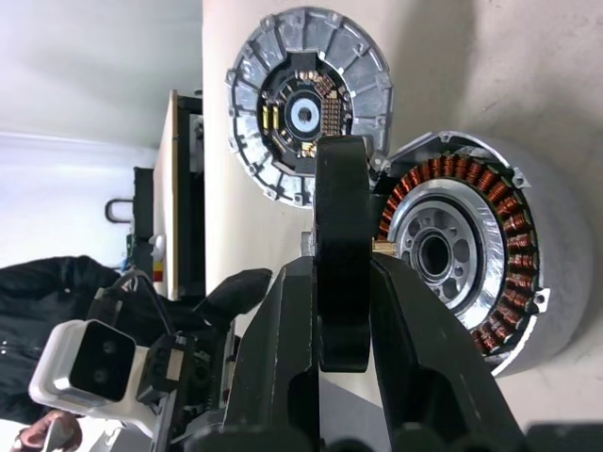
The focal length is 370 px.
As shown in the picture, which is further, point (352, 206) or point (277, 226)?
point (277, 226)

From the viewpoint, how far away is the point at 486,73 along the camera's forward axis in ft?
0.501

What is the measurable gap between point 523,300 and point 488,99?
0.085m

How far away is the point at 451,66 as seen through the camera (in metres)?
0.167

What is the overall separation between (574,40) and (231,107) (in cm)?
14.7

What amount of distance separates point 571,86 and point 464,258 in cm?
6.8

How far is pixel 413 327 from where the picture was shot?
68 millimetres

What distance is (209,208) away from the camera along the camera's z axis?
2.206ft

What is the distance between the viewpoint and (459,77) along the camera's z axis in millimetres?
164

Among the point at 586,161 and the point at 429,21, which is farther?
the point at 429,21

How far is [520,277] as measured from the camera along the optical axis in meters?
0.116

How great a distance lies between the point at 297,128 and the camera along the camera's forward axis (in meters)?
0.188

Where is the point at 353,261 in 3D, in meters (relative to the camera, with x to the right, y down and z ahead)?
(0.012, 0.007, 0.085)

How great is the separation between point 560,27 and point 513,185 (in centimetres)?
6.0

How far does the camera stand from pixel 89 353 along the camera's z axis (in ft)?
0.675

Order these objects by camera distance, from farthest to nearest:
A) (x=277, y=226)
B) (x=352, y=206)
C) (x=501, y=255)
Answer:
(x=277, y=226)
(x=501, y=255)
(x=352, y=206)

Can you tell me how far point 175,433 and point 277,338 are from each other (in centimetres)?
18.1

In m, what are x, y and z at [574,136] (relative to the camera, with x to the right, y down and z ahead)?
(0.091, -0.031, 0.122)

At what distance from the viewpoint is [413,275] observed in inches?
3.28

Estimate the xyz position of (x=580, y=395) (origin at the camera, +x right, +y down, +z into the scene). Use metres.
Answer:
(0.099, 0.059, 0.131)

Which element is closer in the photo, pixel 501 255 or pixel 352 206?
pixel 352 206

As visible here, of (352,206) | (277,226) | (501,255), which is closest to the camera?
(352,206)

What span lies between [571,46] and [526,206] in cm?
6.1
